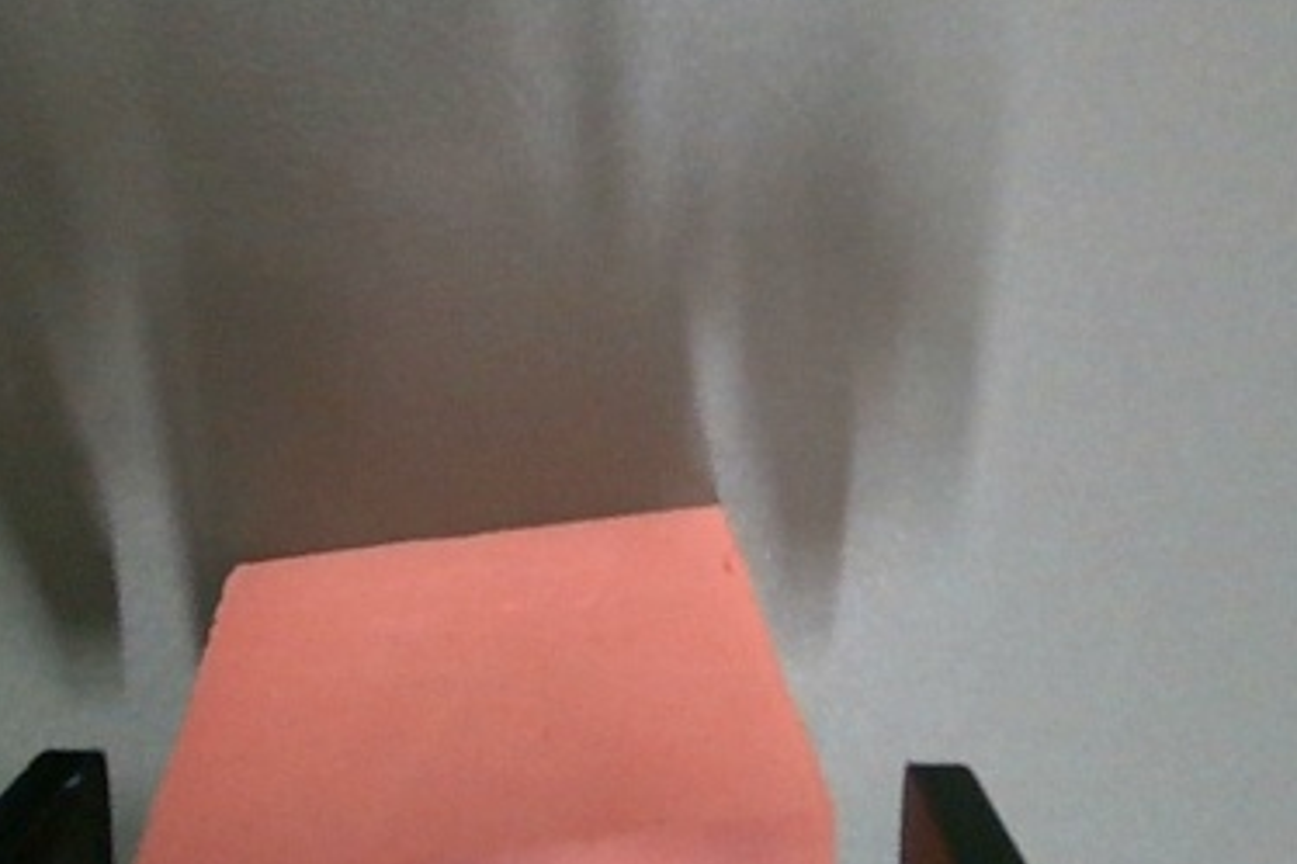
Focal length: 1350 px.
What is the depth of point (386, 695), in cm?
13.5
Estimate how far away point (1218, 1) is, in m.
0.155
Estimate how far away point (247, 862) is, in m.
0.114
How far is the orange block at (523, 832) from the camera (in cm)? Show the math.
Physical size ≈ 5.9 cm
Endpoints: (145, 845), (831, 823)
Size in pixels = sqrt((831 - 145)^2 + (845 - 823)^2) = 686 px
Distance from the camera = focal length * physical size / size in pixels = 1350 * 5.9 / 686 = 11.6 cm
